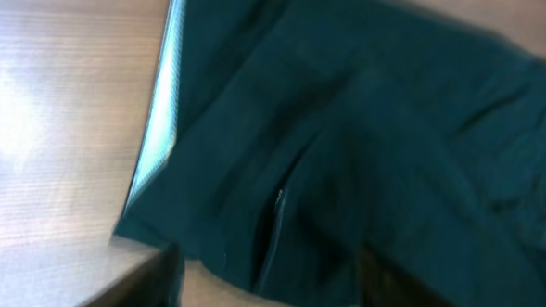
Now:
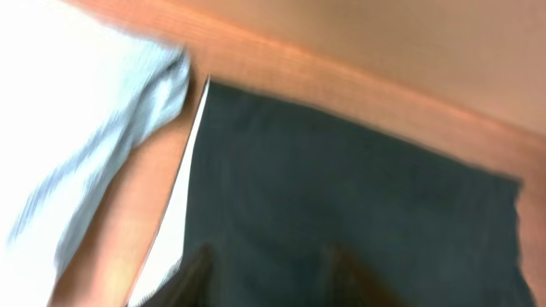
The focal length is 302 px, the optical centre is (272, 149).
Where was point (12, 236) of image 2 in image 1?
out of view
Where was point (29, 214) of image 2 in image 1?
out of view
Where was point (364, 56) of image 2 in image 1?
out of view
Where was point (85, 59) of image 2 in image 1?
out of view
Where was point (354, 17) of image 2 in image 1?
out of view
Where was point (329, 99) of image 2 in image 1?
out of view
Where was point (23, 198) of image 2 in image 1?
out of view
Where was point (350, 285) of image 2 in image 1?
on the gripper
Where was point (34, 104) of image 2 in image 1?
out of view
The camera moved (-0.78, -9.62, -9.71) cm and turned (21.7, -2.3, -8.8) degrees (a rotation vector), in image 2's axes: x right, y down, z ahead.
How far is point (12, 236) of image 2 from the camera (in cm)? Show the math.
Match in image 1: out of view, so can't triangulate
Depth ~ 22.0 cm
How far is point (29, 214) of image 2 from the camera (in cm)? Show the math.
Match in image 1: out of view, so can't triangulate
Depth ~ 22.6 cm
